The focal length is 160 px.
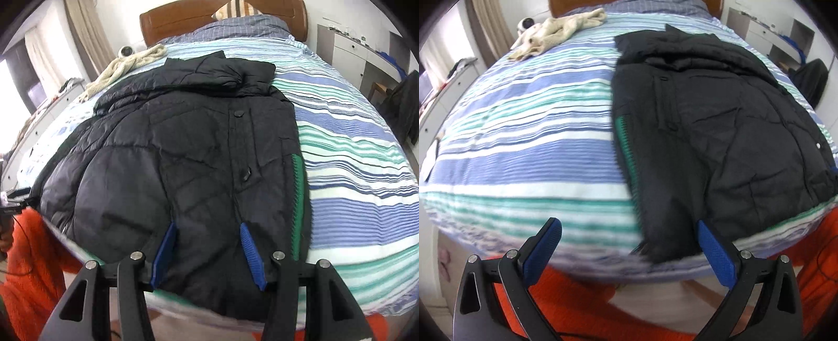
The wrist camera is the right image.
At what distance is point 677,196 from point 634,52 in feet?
0.965

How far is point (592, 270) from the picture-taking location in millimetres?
124

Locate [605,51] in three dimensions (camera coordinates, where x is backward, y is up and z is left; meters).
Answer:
(-0.317, 0.307, 0.060)

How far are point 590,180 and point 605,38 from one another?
51.2cm

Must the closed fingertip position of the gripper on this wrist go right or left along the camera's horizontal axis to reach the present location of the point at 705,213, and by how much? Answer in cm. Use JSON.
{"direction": "right", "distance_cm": 5.9}

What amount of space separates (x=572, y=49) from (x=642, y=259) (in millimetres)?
511

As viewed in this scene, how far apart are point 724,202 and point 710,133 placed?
0.075 meters

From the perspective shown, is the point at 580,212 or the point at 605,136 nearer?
the point at 580,212

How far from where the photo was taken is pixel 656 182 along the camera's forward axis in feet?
0.399

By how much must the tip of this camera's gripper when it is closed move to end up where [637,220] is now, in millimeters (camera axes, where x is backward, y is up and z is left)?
(-6, -3, -7)

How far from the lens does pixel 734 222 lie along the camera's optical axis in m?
0.110

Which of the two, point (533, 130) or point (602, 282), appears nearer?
point (602, 282)

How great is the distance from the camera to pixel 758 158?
13.0 centimetres

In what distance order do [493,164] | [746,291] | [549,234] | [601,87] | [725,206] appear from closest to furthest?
[746,291] → [549,234] → [725,206] → [493,164] → [601,87]

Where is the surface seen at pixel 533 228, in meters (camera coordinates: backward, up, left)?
(-0.135, -0.051, 0.095)

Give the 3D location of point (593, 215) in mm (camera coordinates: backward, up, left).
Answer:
(-140, -35, 32)

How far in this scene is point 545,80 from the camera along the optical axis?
25.6 centimetres

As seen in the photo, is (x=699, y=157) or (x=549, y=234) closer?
(x=549, y=234)

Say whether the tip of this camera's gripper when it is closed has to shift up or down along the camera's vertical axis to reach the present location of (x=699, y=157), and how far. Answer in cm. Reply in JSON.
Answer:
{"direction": "up", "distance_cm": 5.1}

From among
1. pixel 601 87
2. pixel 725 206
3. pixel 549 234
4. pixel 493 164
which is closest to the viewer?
pixel 549 234

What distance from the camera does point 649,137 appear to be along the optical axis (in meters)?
0.145

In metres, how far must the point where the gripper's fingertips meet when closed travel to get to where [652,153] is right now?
0.057

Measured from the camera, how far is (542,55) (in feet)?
1.128

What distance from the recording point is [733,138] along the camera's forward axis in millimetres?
146

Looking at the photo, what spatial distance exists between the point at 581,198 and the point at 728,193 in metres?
0.131

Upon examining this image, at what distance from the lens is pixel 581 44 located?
1.196 ft

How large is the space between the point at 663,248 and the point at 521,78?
0.440 metres
